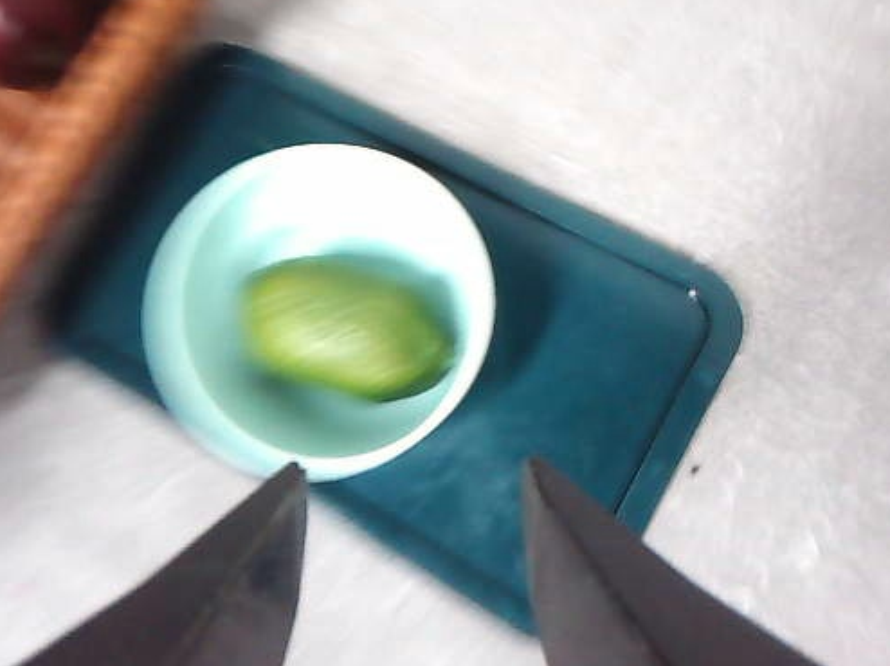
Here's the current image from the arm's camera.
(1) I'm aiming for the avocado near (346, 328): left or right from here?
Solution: left
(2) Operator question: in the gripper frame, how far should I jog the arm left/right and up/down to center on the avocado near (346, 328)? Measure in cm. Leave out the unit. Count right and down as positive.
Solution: [-2.3, 4.4]
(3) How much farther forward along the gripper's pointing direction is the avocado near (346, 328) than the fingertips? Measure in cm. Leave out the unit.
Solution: 15.9
